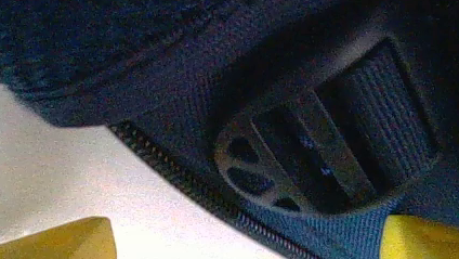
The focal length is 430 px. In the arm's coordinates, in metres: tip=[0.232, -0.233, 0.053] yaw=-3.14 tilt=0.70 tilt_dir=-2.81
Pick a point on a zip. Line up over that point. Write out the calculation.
Zip: at (133, 138)
Going straight down, the gripper lands at: (211, 210)
Error right in the image ≈ -0.017 m
Error up in the image ≈ 0.022 m
Image right, in the arm's axes = (cos(yaw), sin(yaw)) = (cos(-3.14), sin(-3.14)) = (-1.000, -0.002)
Image up, in the arm's axes = (-sin(yaw), cos(yaw)) = (0.002, -1.000)
Move = error right · image right + error up · image up = -0.017 · (-1.000, -0.002) + 0.022 · (0.002, -1.000) = (0.017, -0.022) m
Goal = tip + move = (0.232, -0.233) + (0.017, -0.022) = (0.249, -0.255) m
Distance to move = √(0.017² + (-0.022)²) = 0.028 m
Already lined up (within 0.02 m)? 0.028 ≥ 0.02, so no
